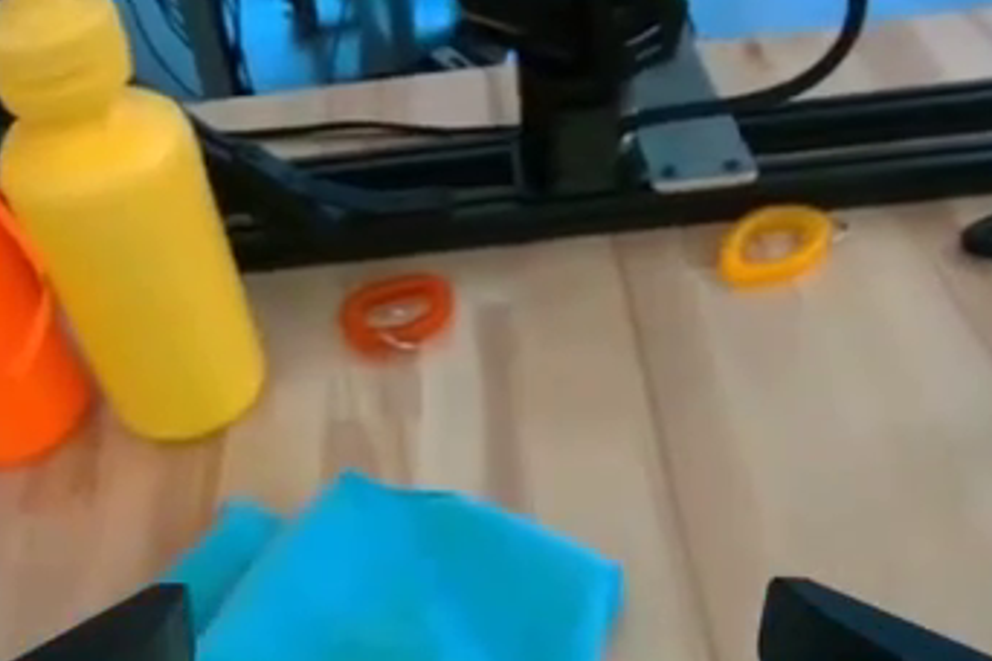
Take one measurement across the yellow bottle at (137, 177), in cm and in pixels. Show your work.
True span: about 6.8 cm
Endpoints: (29, 232), (197, 148)
Apparent span = sqrt((197 - 29)^2 + (232 - 148)^2) = 188 px
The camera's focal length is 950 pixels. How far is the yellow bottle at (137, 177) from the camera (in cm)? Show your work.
Distance = focal length * true span / apparent span = 950 * 6.8 / 188 = 34.4 cm
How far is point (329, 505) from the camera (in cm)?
34.4
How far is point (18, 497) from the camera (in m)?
0.412
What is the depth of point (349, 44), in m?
2.362
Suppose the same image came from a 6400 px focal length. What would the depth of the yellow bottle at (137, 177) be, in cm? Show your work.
Distance = focal length * true span / apparent span = 6400 * 6.8 / 188 = 231.5 cm
